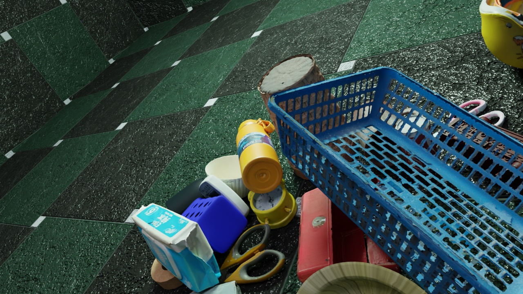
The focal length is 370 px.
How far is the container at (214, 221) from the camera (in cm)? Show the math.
Edge pixels: (194, 200), (234, 241)
Actual size across the line of sight ≈ 11.0 cm
Size in pixels = √((234 - 194)² + (241 - 200)²) = 57 px
Distance = focal length · actual size / size in pixels = 370 · 11.0 / 57 = 71.4 cm
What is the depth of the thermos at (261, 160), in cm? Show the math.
Edge pixels: (251, 119), (265, 193)
Actual size across the line of sight ≈ 15.6 cm
Size in pixels = √((265 - 251)² + (193 - 119)²) = 75 px
Distance = focal length · actual size / size in pixels = 370 · 15.6 / 75 = 77.0 cm
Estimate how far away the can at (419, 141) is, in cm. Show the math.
Edge pixels: (402, 120), (421, 174)
Actual size across the line of sight ≈ 9.5 cm
Size in pixels = √((421 - 402)² + (174 - 120)²) = 57 px
Distance = focal length · actual size / size in pixels = 370 · 9.5 / 57 = 61.7 cm
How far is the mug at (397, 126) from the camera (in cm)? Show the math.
Edge pixels: (354, 110), (425, 166)
Actual size across the line of sight ≈ 16.8 cm
Size in pixels = √((425 - 354)² + (166 - 110)²) = 90 px
Distance = focal length · actual size / size in pixels = 370 · 16.8 / 90 = 69.1 cm
